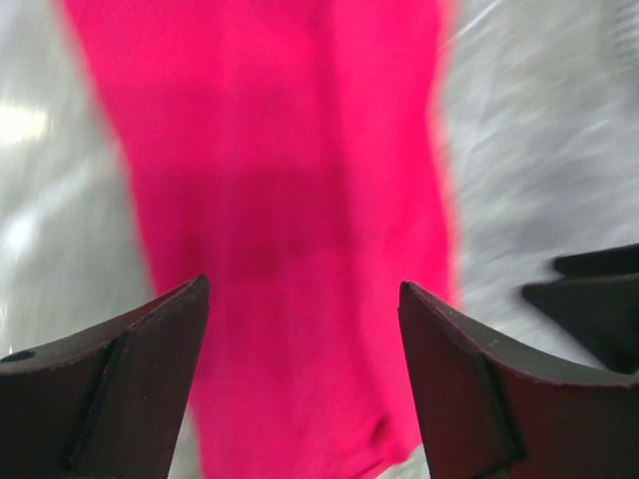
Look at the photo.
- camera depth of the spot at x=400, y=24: 0.250 m.
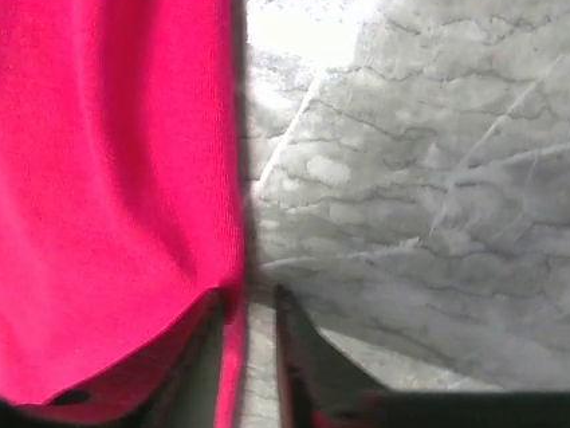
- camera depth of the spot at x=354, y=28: 0.104 m.
